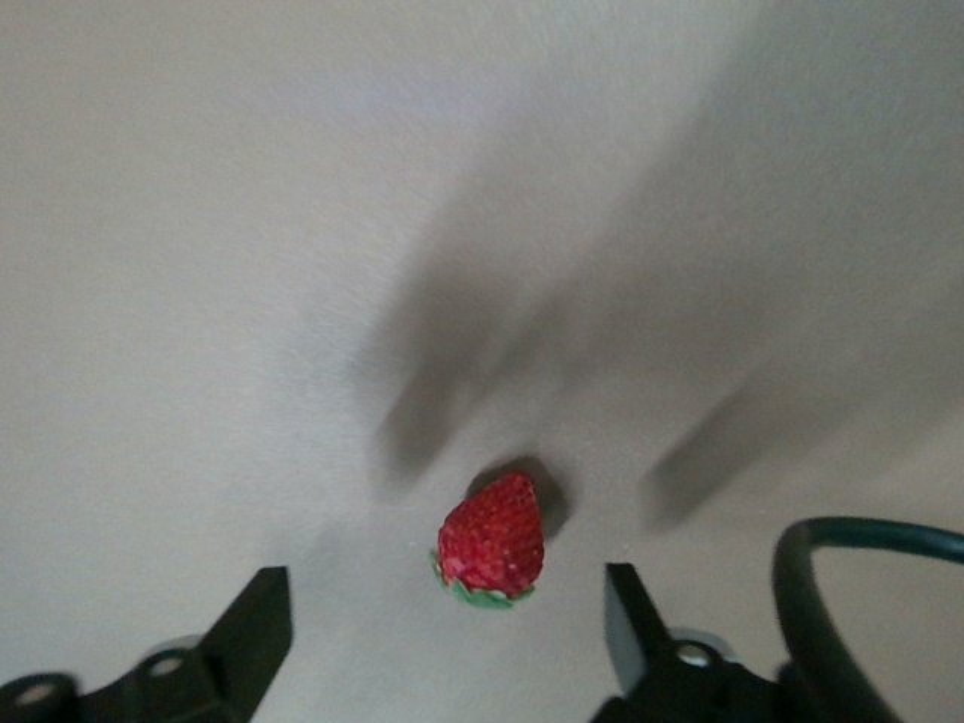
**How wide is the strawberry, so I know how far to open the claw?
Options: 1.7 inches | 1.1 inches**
1.1 inches

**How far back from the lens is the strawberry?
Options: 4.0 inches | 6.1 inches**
6.1 inches

